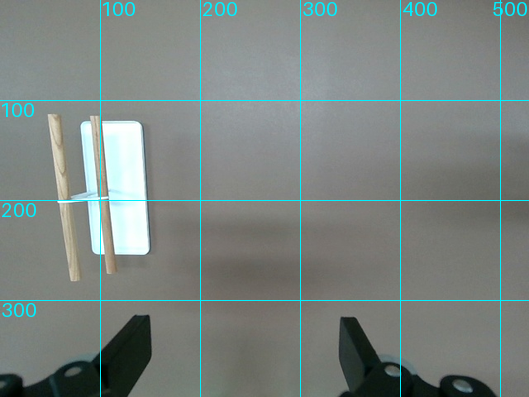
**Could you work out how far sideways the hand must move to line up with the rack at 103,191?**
left 234 mm

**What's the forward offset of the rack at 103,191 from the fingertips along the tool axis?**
317 mm

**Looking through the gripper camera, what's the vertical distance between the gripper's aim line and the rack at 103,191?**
up 51 mm

